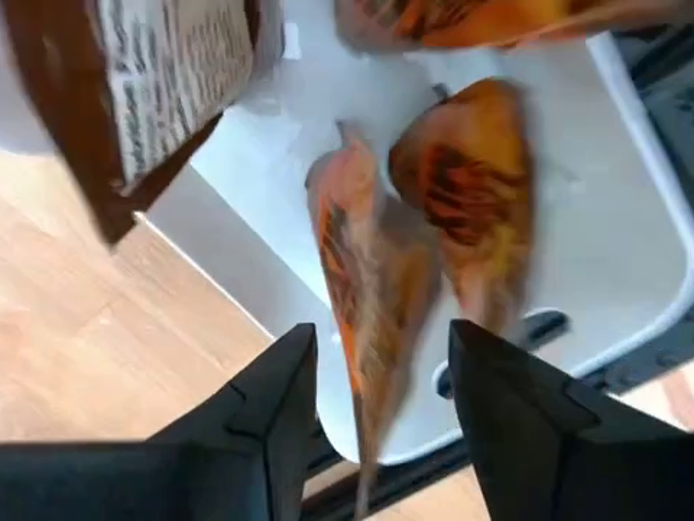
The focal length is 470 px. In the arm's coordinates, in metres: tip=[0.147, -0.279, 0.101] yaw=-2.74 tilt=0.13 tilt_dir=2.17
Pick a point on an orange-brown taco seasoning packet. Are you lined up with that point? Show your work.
Orange-brown taco seasoning packet: pixel (136, 67)
Spot straight below the gripper: (351, 189)
Error right in the picture ≈ -0.046 m
Error up in the picture ≈ 0.060 m
Picture right, in the arm's axes = (cos(yaw), sin(yaw)) = (cos(-2.74), sin(-2.74)) = (-0.920, -0.391)
Picture up, in the arm's axes = (-sin(yaw), cos(yaw)) = (0.391, -0.920)
Move = error right * picture right + error up * picture up = -0.046 * (-0.920, -0.391) + 0.060 * (0.391, -0.920) = (0.066, -0.037) m
New position = tip + move = (0.147, -0.279) + (0.066, -0.037) = (0.213, -0.316) m
Length of the move = sqrt(0.066^2 + (-0.037)^2) = 0.076 m
Lined up (within 0.02 m)? 0.076 >= 0.02, so no
